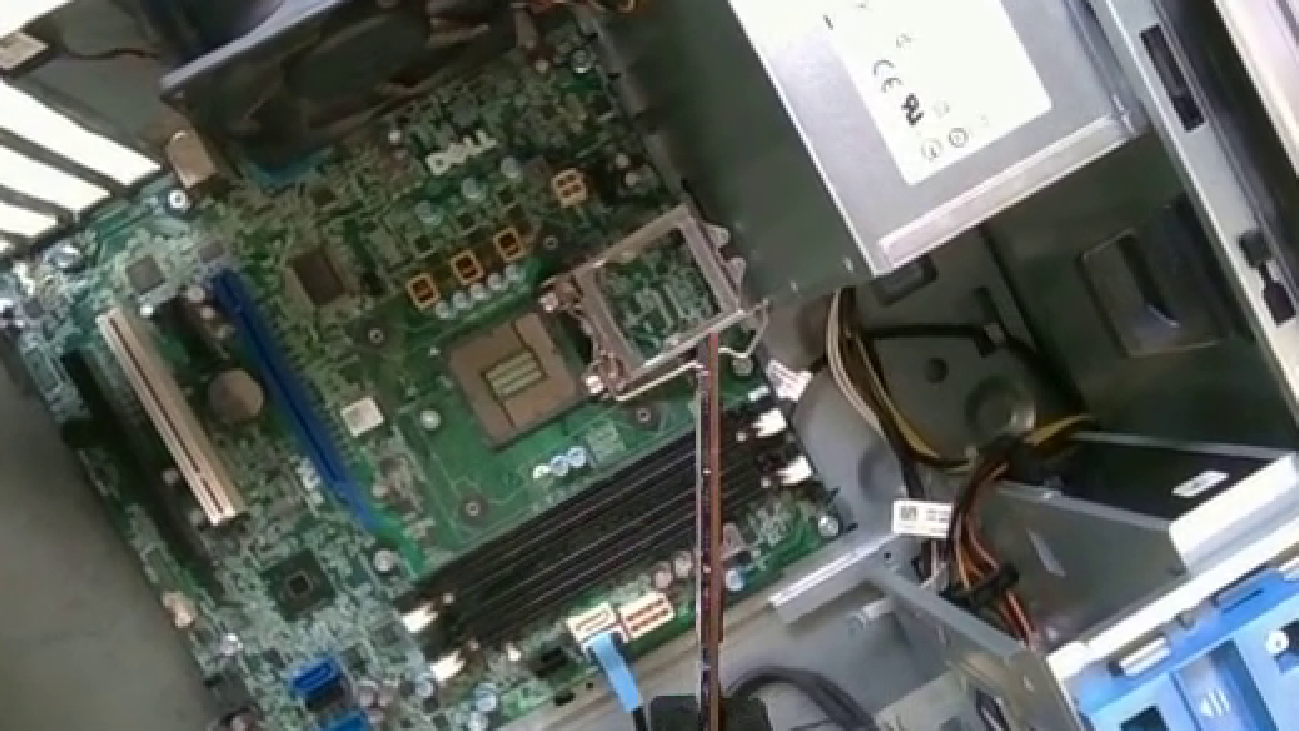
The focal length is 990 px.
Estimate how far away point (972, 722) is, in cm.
35.5
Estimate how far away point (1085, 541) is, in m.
0.304
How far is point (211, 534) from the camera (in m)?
0.371
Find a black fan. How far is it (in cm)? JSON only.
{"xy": [334, 6], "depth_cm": 23.2}
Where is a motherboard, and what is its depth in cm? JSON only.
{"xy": [369, 389], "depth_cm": 37.4}
